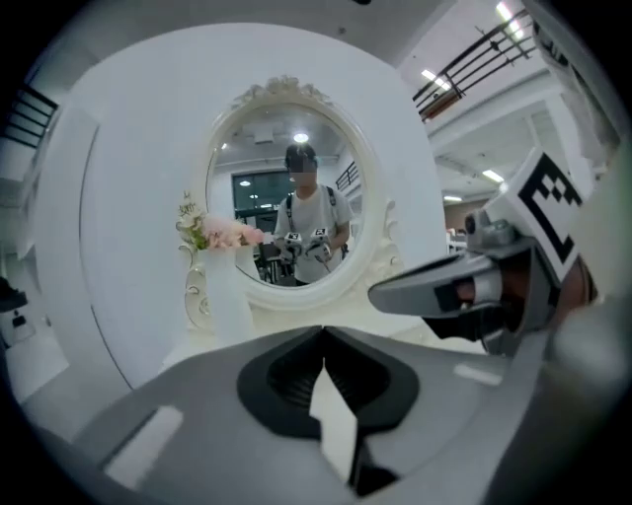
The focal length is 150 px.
Estimate depth: point <262, 153>. Tell me briefly.
Roughly 40.0 centimetres.
What's farther from the viewpoint: point <232, 269> or point <250, 147>? Answer in a sentence.
Point <250, 147> is further away.
What's the camera's distance to point <412, 258>? Tell me briefly.
Estimated at 49.8 centimetres.
Which is nearer in depth, point <426, 146> or point <238, 254>? Answer in a sentence.
Point <238, 254> sits closer.
Estimate the camera's range to point <440, 200>. Tell me briefly.
Maybe 53.9 centimetres.
